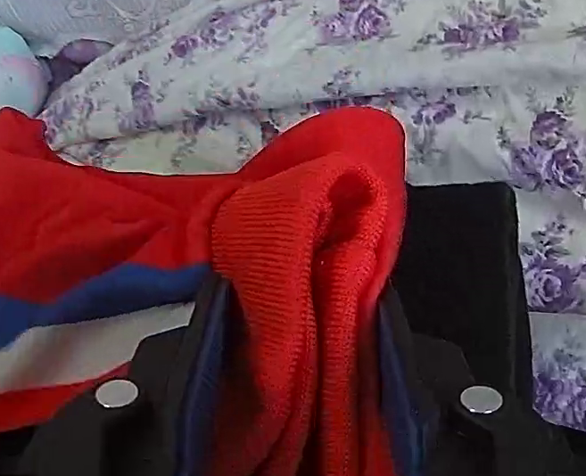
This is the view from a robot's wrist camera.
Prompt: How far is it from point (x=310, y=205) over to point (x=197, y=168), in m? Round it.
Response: Somewhere around 0.24 m.

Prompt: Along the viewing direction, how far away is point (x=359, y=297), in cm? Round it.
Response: 11 cm from the camera.

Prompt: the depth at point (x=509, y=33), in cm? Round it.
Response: 24 cm, roughly.

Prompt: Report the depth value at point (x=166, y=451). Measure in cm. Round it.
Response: Close to 8 cm.

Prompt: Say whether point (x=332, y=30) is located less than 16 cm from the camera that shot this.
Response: Nope

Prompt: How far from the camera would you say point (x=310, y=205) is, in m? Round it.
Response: It's 0.11 m away.

